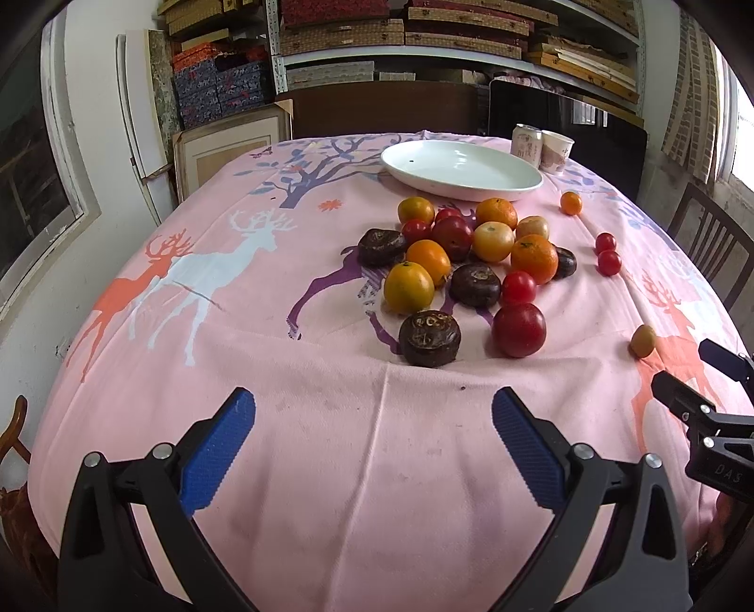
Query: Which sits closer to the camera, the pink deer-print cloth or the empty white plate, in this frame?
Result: The pink deer-print cloth, I think.
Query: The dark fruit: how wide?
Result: It measures about 40 millimetres.
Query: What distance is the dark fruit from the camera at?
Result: Roughly 177 millimetres from the viewpoint.
